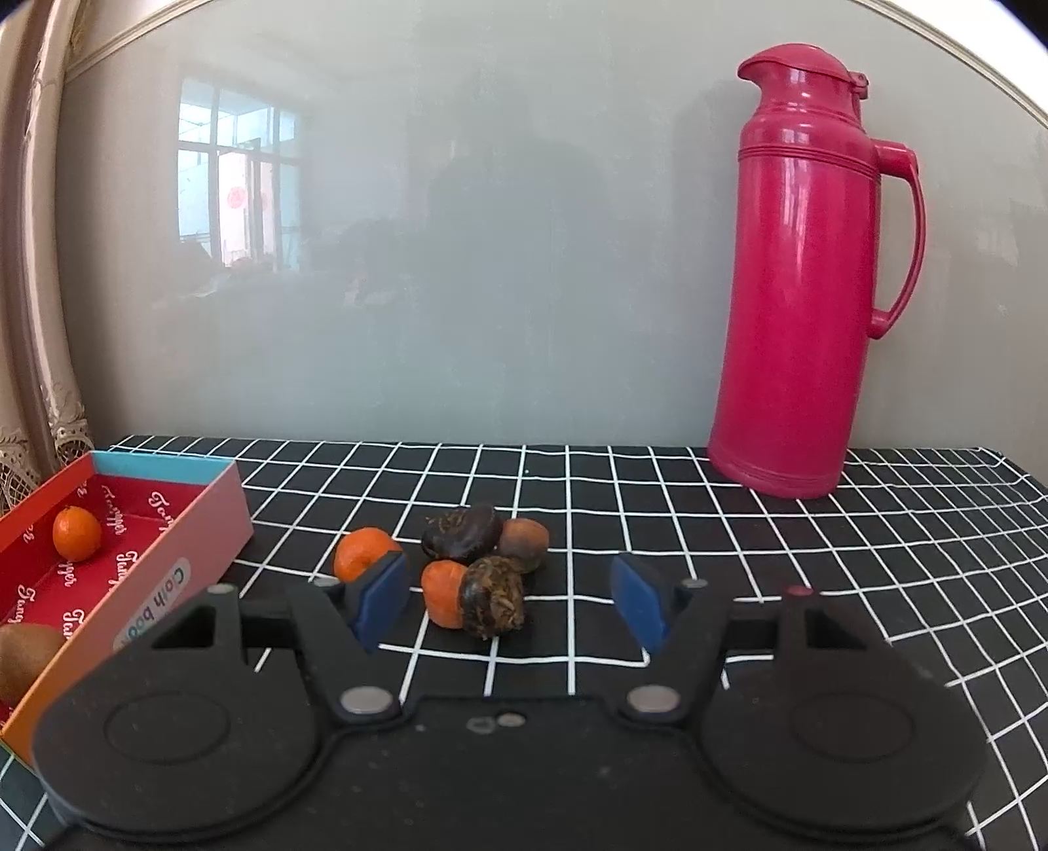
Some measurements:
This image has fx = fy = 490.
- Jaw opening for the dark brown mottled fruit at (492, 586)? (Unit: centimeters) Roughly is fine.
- 3 centimeters
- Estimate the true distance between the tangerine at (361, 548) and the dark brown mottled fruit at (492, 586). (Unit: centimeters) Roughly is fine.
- 8 centimeters
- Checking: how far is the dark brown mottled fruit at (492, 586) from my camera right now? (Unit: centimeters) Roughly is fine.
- 22 centimeters
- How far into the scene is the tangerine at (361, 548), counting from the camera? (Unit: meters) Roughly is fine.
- 0.25 meters
